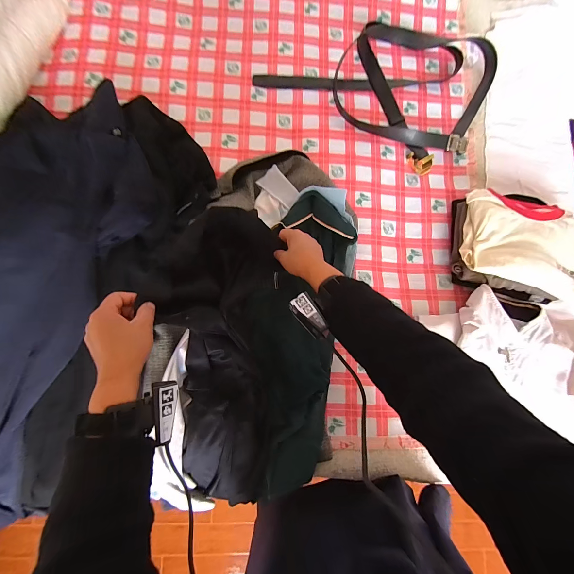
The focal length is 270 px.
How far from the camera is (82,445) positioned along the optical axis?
0.846 feet

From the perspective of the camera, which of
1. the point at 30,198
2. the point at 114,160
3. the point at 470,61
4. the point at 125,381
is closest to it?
the point at 125,381

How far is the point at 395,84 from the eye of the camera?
0.743 meters

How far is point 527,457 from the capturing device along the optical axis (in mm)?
198

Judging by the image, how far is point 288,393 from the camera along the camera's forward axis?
0.528 meters

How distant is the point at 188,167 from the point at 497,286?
742mm

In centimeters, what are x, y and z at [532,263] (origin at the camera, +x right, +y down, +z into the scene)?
(53.3, -4.9, 60.5)

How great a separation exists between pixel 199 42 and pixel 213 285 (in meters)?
0.667

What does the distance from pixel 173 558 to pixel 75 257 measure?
1.117 metres

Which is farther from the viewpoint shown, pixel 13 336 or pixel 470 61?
pixel 470 61

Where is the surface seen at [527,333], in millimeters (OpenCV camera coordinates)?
(510, 100, 588)

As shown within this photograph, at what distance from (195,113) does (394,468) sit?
36.32 inches

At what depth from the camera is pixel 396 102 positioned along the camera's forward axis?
732 mm

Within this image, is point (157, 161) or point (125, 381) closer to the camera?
point (125, 381)

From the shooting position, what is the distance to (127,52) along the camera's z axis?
2.241 ft

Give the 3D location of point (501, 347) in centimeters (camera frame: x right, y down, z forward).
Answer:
(44.3, 12.7, 57.1)

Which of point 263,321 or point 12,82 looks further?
point 12,82

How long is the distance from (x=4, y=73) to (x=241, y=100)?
0.485m

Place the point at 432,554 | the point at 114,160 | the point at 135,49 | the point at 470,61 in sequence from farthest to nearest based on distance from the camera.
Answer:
1. the point at 470,61
2. the point at 135,49
3. the point at 114,160
4. the point at 432,554

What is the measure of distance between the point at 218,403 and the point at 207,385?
40mm

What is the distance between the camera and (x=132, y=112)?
58.8cm

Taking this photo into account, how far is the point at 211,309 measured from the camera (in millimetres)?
447

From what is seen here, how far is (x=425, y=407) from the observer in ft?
0.871
